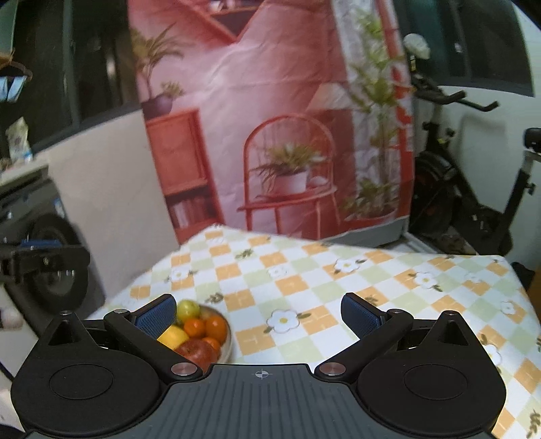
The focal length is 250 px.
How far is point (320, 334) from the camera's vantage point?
1.238 feet

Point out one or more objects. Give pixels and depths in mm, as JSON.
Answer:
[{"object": "red apple", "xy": [200, 351], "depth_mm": 305}, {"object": "lemon", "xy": [172, 336], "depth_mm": 343}]

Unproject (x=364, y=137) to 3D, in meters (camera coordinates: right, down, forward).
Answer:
(0.481, -0.455, 1.029)

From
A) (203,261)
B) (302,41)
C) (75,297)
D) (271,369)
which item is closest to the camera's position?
(271,369)

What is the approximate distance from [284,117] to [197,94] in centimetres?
34.7

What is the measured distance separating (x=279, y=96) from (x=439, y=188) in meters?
0.935

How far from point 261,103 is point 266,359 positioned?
86.9cm

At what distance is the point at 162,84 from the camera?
2.471 feet

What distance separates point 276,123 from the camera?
0.922 m

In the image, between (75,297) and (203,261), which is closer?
(203,261)

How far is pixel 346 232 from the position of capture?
1215 mm

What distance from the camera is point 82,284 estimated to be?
1.043m

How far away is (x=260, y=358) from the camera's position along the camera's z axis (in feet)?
1.158

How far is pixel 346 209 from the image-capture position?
1.165 meters

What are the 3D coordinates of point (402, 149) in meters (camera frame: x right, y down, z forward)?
(0.728, -0.445, 1.088)

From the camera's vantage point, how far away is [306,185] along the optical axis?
106.3cm

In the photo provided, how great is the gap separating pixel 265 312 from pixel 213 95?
0.781 meters

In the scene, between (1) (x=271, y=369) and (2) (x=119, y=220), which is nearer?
(1) (x=271, y=369)
